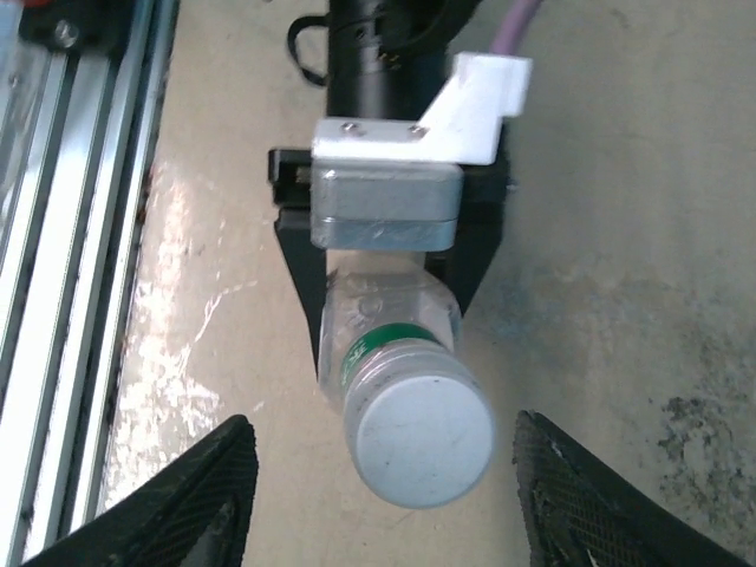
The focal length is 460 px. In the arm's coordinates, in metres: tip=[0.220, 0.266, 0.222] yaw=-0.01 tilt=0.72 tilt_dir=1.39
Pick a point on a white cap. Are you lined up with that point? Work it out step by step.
White cap: at (418, 418)
Spot straight below the gripper: (373, 429)
Offset right in the image ≈ 0.012 m
Offset up in the image ≈ 0.002 m
Image right, in the arm's axes = (cos(yaw), sin(yaw)) = (cos(-0.01), sin(-0.01)) = (1.000, -0.010)
Image up, in the arm's axes = (-sin(yaw), cos(yaw)) = (0.010, 1.000)
Move = offset right × image right + offset up × image up = 0.012 × (1.000, -0.010) + 0.002 × (0.010, 1.000) = (0.012, 0.002) m
New position = tip + move = (0.220, 0.266) + (0.012, 0.002) = (0.232, 0.268) m
Length of the move = √(0.012² + 0.002²) = 0.012 m
Lined up (within 0.02 m)? 0.012 < 0.02, so yes
